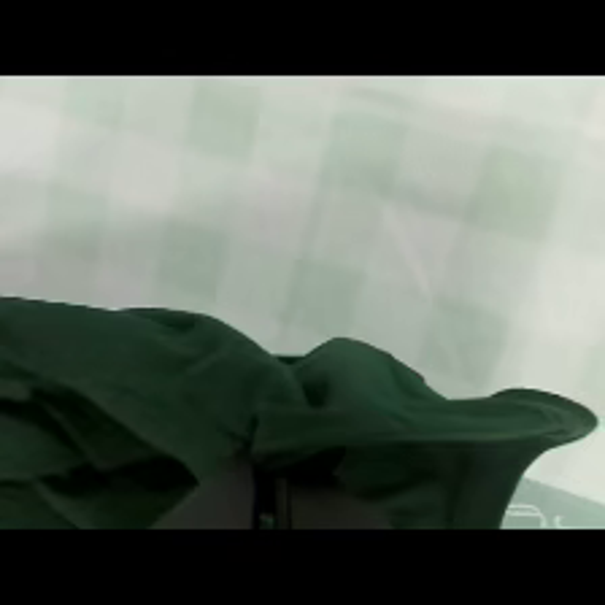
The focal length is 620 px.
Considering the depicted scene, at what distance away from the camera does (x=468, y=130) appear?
317 millimetres

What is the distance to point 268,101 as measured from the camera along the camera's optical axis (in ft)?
1.12

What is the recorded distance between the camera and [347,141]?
0.34 m

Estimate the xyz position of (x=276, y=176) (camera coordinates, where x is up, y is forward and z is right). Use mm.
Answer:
(90, 349, 8)

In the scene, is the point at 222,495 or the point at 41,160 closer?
the point at 222,495

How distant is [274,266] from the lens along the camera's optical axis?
1.180 ft

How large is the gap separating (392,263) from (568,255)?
87mm

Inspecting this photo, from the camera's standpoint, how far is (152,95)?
0.36 meters

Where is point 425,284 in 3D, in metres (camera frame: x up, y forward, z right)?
(0.028, 0.337, 0.089)

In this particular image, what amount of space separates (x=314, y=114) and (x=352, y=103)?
0.02 m

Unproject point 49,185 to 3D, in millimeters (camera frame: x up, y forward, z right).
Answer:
(95, 390, -134)

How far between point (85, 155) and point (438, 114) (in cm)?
20.8

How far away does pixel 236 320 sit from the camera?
373 millimetres

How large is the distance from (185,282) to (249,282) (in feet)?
0.14

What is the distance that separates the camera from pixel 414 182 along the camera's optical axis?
0.33 meters

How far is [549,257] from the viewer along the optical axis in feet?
1.04

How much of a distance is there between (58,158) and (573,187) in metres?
0.29

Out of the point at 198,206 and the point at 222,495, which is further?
the point at 198,206

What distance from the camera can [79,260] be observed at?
0.40 m

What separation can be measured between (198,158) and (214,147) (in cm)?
1.2
